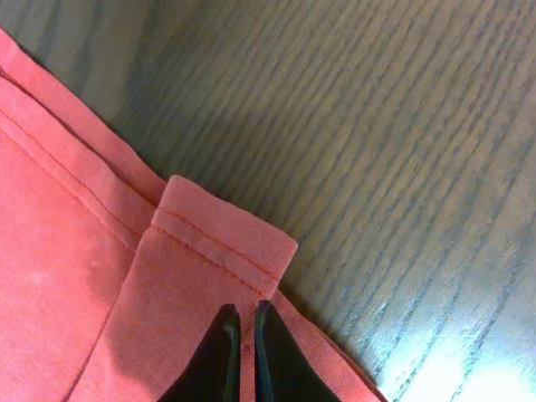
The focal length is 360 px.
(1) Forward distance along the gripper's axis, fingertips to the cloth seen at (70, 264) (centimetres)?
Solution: 4.7 cm
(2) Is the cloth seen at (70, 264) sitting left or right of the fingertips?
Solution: left
